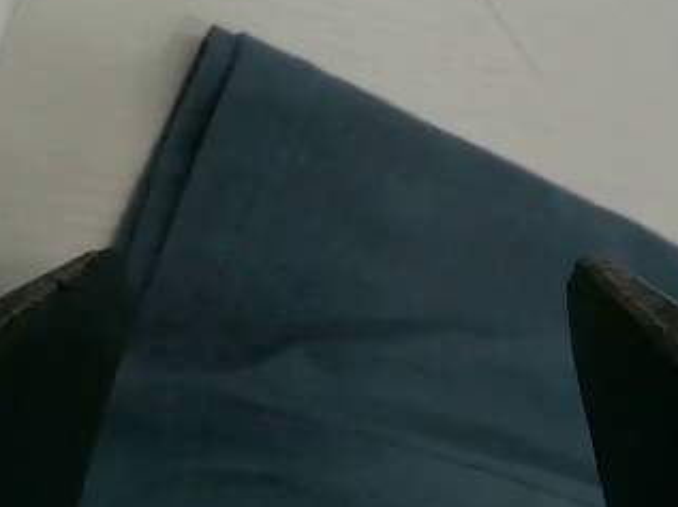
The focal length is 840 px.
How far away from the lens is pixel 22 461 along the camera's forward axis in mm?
115

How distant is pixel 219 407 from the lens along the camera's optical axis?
0.686 feet

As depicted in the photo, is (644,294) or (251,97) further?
(251,97)

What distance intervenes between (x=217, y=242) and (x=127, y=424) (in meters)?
0.047

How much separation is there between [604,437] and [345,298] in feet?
0.329

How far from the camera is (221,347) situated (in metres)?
0.209

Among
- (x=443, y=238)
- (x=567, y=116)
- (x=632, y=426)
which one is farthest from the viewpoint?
(x=567, y=116)

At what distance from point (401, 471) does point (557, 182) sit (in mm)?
96

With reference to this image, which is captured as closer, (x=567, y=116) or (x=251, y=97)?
(x=251, y=97)

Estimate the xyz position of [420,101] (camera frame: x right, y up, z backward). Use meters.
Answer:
(0.023, 0.043, -0.236)

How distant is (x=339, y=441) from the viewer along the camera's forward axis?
21.8cm

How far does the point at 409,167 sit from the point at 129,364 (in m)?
0.089

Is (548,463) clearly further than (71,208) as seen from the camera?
Yes

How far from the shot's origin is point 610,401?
12.5cm

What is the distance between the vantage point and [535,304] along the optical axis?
0.790 feet

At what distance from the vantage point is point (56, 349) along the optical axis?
0.125 m

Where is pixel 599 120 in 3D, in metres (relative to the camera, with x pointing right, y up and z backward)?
(0.082, 0.042, -0.258)

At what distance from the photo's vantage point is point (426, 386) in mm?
227

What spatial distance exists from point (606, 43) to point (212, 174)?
5.35 inches

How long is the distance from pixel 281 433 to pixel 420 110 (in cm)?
9.5

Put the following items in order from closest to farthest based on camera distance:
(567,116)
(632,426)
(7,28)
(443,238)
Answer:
(632,426) < (7,28) < (443,238) < (567,116)

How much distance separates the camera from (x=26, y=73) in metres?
0.200

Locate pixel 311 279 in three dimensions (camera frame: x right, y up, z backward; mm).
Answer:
(-7, -6, -218)
